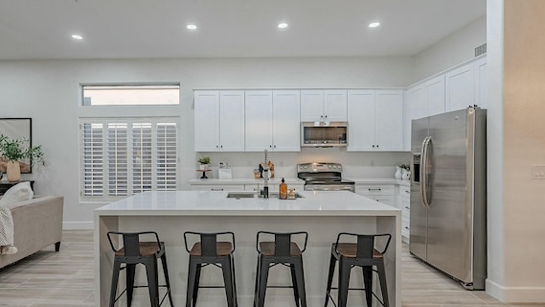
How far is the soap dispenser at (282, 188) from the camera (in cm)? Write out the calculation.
Opposite edges: (283, 177), (283, 199)
Real span ≈ 20.4 cm
Span in pixels = 199 - 177 = 22 px
Focal length ≈ 330 px
Depth = focal length · real span / span in pixels = 330 · 20.4 / 22 = 306.0 cm
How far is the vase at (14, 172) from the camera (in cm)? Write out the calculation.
Opposite edges: (13, 160), (13, 182)
Real span ≈ 36.8 cm
Span in pixels = 182 - 160 = 22 px
Depth = focal length · real span / span in pixels = 330 · 36.8 / 22 = 552.0 cm
